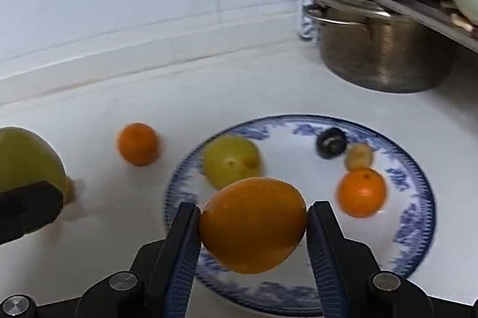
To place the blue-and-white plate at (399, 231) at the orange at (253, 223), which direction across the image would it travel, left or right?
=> left
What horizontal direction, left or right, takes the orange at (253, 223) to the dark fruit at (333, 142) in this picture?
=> right
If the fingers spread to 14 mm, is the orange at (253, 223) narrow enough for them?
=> no
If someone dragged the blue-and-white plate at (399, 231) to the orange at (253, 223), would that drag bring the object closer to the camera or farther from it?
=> closer
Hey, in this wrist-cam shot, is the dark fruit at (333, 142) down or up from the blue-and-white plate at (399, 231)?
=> up
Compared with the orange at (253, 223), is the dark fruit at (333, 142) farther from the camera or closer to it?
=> farther
